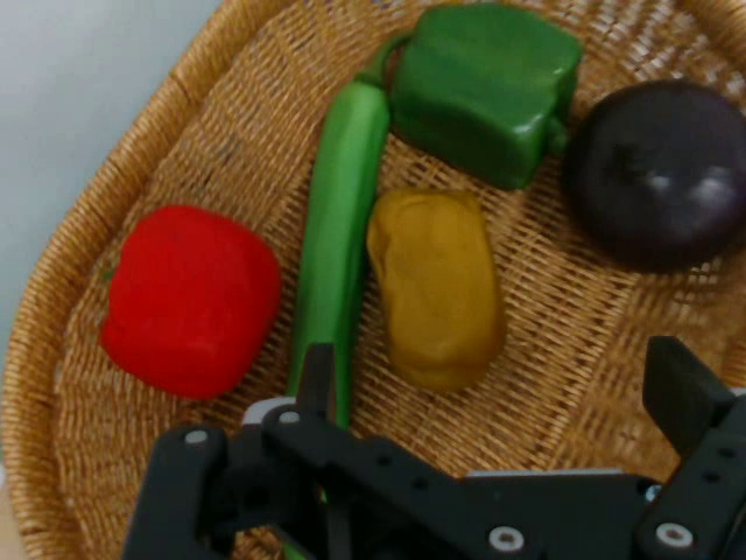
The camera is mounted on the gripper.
Q1. What gripper opening do I need for the glossy red pepper located at (x=187, y=298)? In cm, please. Number only.
A1. 6.4

Q2. how far is it the glossy red pepper located at (x=187, y=298) to the blocky green pepper located at (x=490, y=88)
In cm, please. Number only.
A2. 15.4

Q3. Do you think the glossy red pepper located at (x=187, y=298) or the long smooth green pod is closer to the camera?
A3. glossy red pepper

